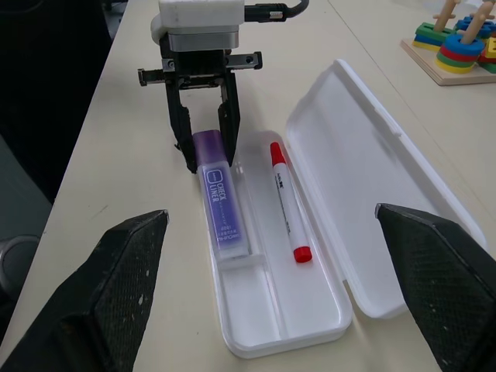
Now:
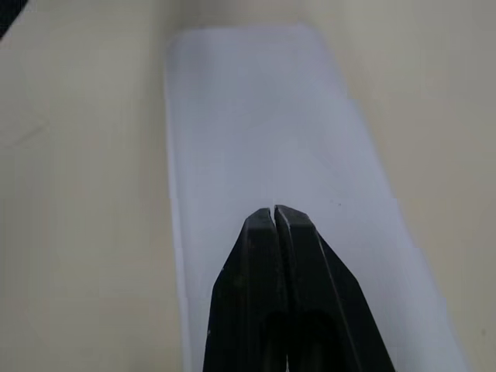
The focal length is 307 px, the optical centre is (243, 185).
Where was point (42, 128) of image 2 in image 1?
[106, 208]
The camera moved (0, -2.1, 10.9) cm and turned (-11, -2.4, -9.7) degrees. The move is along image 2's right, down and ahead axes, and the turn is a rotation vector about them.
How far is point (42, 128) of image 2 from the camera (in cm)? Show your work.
Match in image 1: (106, 208)
Lens distortion: small
With the camera's turn undone = (106, 208) rotated by (11, 2.4, 9.7) degrees = (123, 127)
Disparity in x = 123 - 42 = 81 px
Pixels from centre = 123 - 243 = -120 px
Depth = (focal length * move right - pixels from centre * move ahead) / disparity = (307 * 0 - (-120) * 10.9) / 81 = (0 - (-1308)) / 81 = 1308 / 81 = 16.1 cm
